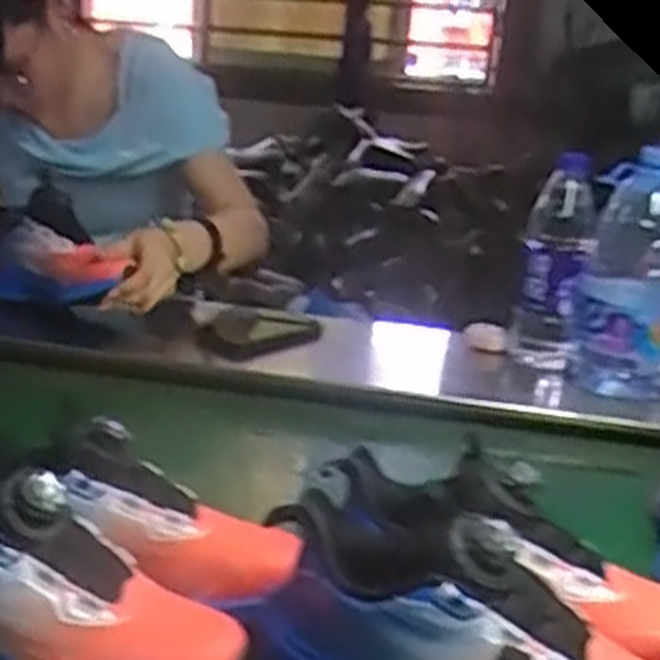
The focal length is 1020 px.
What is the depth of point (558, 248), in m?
1.068
